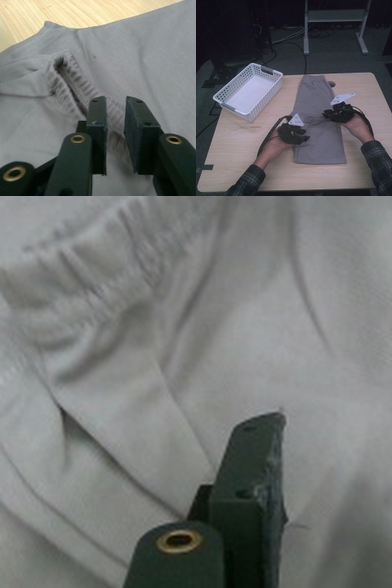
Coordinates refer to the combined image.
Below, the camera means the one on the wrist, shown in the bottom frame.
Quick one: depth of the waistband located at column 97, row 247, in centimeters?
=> approx. 14 centimeters
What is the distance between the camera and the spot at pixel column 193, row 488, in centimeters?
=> approx. 12 centimeters
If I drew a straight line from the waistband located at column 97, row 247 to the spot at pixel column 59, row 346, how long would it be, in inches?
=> approx. 1 inch
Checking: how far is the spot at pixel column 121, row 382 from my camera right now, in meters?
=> approx. 0.15 meters
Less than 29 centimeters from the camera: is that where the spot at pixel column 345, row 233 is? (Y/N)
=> Y
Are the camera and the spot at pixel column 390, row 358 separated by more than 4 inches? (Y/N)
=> Y
